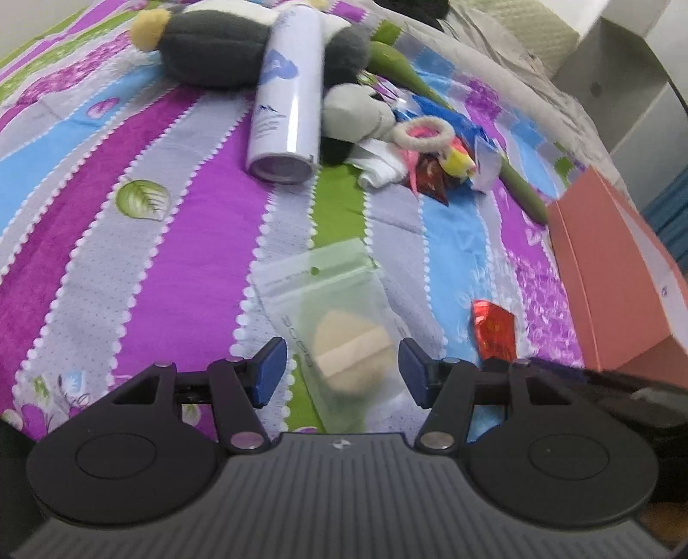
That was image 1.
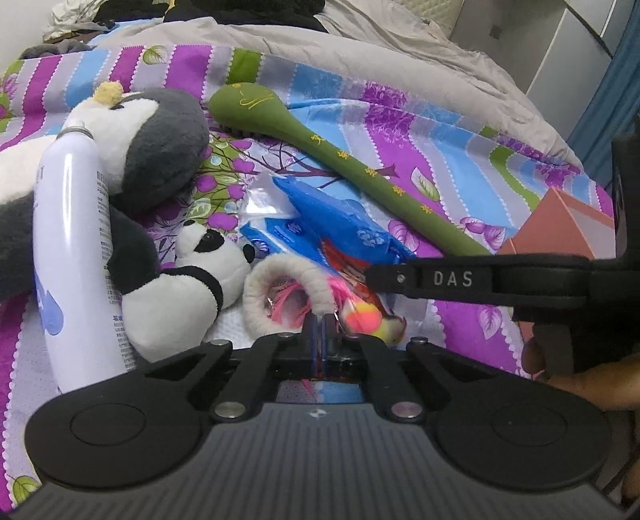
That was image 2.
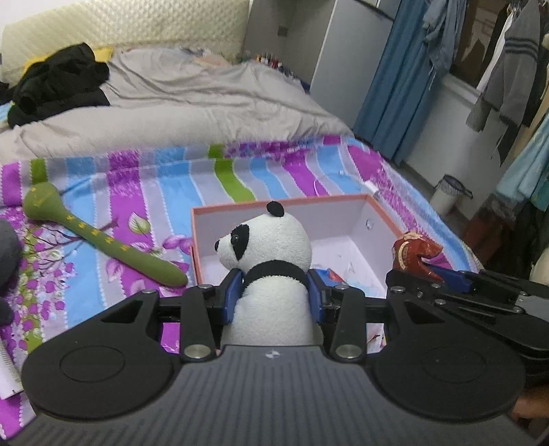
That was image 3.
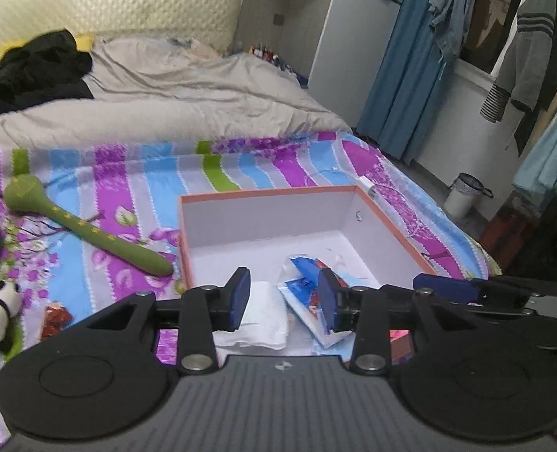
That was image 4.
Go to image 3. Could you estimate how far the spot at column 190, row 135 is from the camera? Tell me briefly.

Roughly 0.608m.

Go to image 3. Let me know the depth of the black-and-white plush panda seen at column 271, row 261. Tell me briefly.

About 0.139m.

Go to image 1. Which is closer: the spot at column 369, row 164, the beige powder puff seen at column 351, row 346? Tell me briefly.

the beige powder puff seen at column 351, row 346

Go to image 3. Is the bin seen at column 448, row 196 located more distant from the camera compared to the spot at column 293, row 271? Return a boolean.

True

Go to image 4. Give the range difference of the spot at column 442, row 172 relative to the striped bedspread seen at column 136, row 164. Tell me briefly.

Around 1.574m deeper.

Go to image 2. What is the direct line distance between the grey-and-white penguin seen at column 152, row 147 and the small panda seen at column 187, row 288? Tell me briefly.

approx 0.126m

